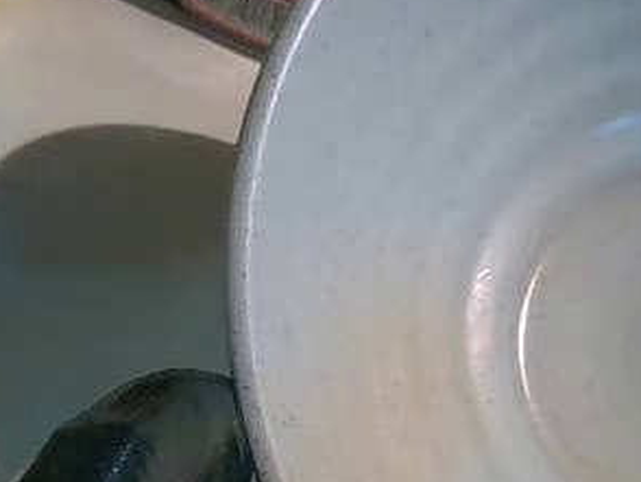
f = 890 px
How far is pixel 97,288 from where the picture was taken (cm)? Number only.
16.8

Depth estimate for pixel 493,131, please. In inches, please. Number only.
6.0

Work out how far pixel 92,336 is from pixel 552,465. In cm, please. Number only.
8.2

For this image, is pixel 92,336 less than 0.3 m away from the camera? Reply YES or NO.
YES

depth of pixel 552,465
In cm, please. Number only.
13.8

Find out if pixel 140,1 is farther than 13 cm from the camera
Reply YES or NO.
YES

